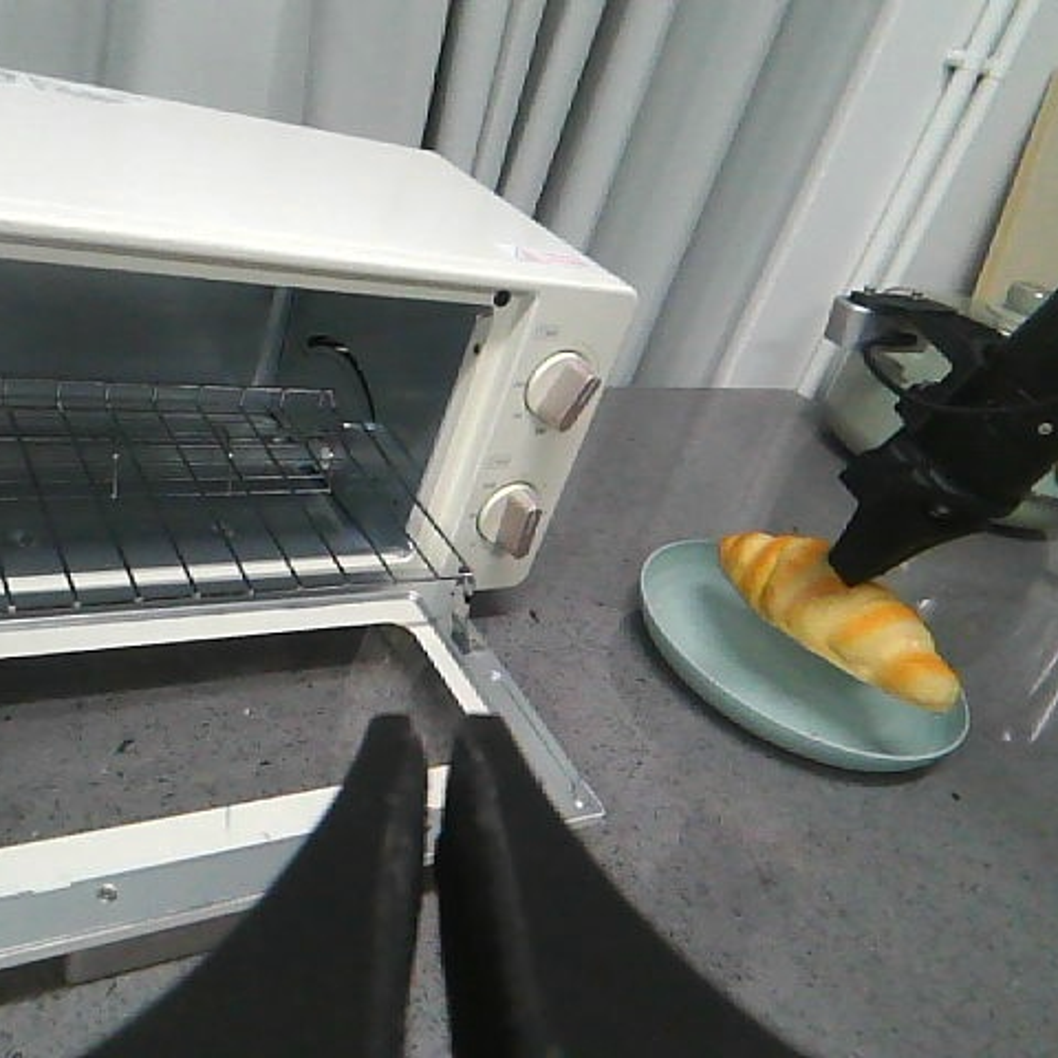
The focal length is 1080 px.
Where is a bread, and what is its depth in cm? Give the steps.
Location: (865, 629)
Opposite edges: (730, 535), (959, 692)
Size in the image = sqrt((959 - 730)^2 + (692 - 535)^2) = 278 px
Real size ≈ 15.0 cm
Depth = focal length * real size / size in the image = 1080 * 15.0 / 278 = 58.3 cm
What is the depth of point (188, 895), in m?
0.35
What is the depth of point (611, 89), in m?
0.84
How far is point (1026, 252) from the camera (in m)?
1.16
